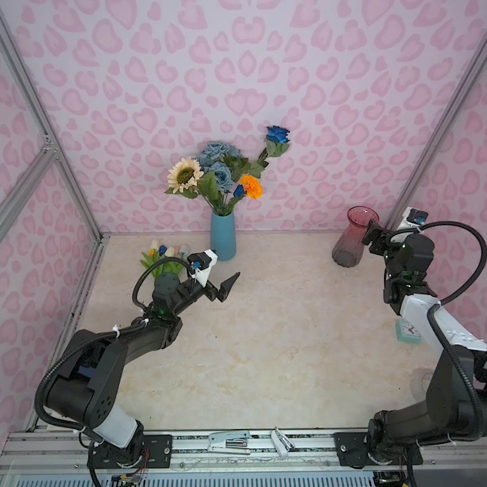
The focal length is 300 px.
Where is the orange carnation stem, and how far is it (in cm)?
(253, 188), 86.9 cm
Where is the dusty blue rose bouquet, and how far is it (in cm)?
(225, 173), 88.8 cm
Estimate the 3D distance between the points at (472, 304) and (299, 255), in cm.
53.4
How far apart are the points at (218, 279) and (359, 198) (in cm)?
61.3
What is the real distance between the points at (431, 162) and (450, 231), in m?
0.235
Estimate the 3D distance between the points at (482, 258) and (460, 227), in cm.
7.7
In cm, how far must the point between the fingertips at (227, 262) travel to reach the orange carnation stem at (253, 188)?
22.8
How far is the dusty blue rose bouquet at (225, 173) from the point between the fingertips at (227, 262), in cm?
26.7
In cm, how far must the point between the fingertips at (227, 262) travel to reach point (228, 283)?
8.3
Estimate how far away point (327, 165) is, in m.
1.042
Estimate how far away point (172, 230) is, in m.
1.254
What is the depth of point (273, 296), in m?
1.040
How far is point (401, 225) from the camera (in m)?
0.736
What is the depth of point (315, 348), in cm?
92.7
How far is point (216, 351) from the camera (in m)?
0.918
